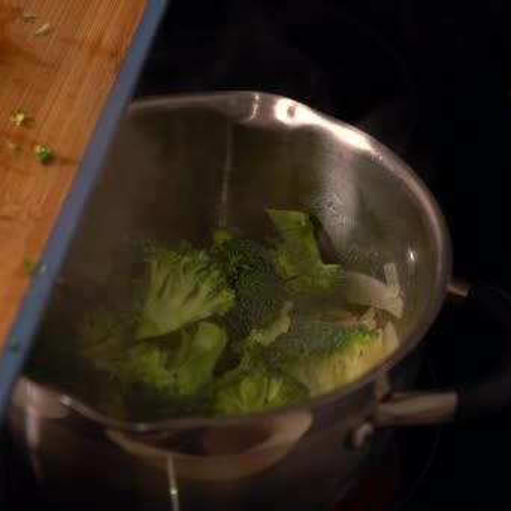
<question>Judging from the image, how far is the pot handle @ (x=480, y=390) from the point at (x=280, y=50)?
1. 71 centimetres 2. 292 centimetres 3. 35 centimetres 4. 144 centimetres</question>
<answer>3</answer>
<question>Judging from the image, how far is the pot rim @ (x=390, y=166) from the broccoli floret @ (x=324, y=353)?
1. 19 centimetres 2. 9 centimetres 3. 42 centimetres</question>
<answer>2</answer>
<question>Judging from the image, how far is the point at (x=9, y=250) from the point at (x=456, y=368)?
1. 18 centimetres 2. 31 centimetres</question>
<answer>2</answer>
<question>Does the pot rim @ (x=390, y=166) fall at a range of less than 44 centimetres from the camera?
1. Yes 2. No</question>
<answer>2</answer>
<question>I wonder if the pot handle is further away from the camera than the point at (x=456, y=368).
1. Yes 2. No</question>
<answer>2</answer>
